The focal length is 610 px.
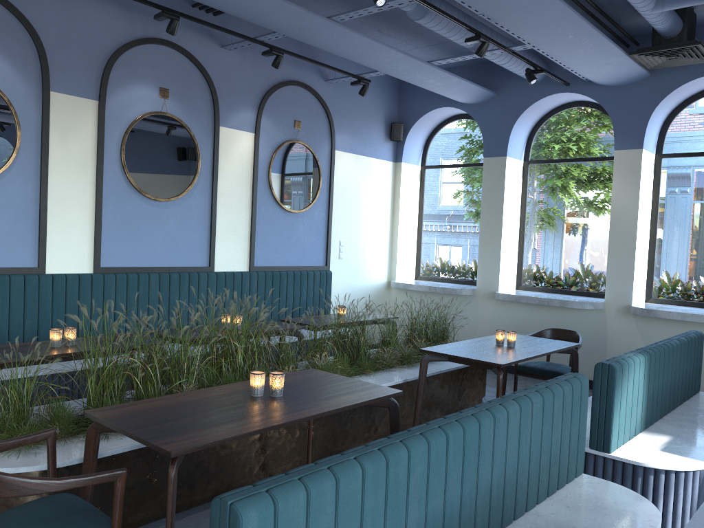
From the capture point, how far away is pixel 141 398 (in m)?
3.47

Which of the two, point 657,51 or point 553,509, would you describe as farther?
point 657,51

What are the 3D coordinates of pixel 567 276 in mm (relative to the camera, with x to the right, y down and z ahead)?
(2679, 158, 7578)

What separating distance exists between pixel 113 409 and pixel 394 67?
4.81 metres

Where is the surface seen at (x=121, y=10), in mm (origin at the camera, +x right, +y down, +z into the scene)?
(-2084, -2289, 5510)

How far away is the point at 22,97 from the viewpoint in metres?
4.93

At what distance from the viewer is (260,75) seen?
676 centimetres

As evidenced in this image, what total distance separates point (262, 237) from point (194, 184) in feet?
3.45

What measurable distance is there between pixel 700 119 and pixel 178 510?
21.1 feet

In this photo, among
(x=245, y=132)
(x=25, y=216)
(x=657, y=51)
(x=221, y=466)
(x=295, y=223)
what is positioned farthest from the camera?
(x=295, y=223)

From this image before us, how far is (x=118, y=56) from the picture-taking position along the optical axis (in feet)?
18.0

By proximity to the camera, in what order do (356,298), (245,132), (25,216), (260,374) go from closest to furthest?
1. (260,374)
2. (25,216)
3. (245,132)
4. (356,298)

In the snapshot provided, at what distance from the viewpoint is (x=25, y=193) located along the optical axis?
4999 millimetres

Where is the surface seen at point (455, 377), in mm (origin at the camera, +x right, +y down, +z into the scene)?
(937, 1031, 5522)

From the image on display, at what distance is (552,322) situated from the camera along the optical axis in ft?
23.6

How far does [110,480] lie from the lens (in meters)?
2.14

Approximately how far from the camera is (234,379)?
397 centimetres

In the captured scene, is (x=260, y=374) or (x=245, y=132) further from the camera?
(x=245, y=132)

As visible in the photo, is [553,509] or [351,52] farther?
[351,52]

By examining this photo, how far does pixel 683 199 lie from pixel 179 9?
18.6ft

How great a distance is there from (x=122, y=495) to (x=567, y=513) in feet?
5.93

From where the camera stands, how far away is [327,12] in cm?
633

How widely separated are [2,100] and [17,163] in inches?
19.4
